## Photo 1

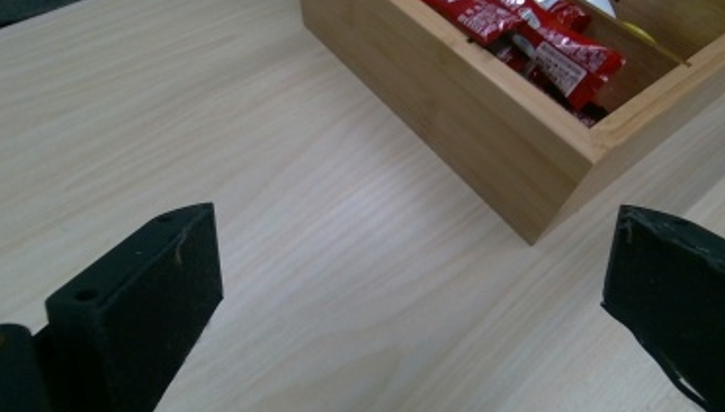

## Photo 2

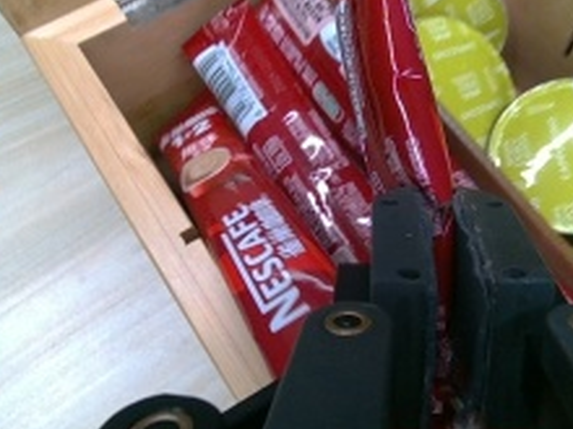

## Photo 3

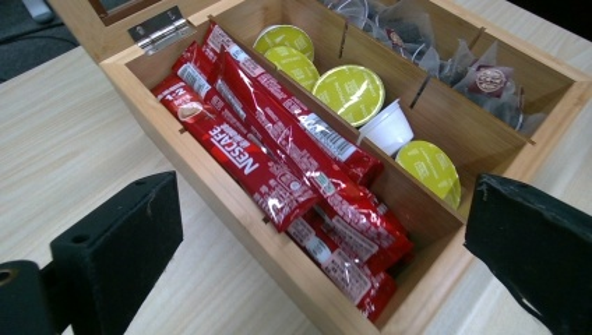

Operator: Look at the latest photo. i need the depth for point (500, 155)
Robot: 19.0 centimeters
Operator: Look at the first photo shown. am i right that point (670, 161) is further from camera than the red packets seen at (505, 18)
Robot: yes
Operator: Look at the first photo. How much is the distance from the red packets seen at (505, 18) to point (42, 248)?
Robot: 26.2 centimeters
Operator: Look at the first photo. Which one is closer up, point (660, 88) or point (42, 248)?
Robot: point (660, 88)
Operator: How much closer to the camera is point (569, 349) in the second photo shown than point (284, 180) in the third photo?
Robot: 8.5 centimeters
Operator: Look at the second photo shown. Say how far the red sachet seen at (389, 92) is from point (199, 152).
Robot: 6.6 centimeters
